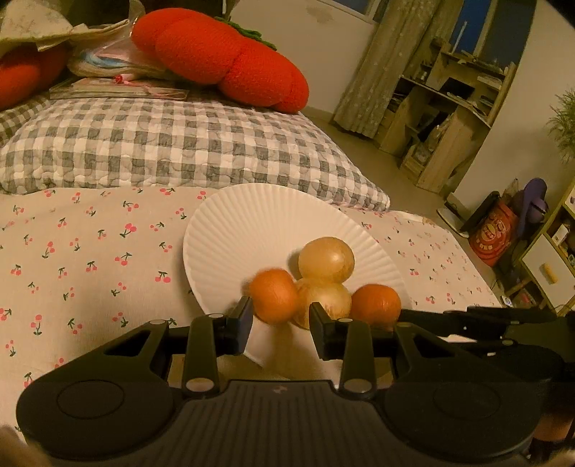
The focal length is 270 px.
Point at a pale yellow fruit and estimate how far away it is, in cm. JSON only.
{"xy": [326, 258], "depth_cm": 22.6}
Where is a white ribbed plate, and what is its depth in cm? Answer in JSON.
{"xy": [246, 229], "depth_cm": 24.7}
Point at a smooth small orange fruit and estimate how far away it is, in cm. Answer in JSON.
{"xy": [276, 282], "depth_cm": 17.6}
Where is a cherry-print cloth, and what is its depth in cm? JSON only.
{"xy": [92, 263], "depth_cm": 19.7}
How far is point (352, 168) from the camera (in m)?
0.399
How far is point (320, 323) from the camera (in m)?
0.117
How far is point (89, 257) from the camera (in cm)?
19.9
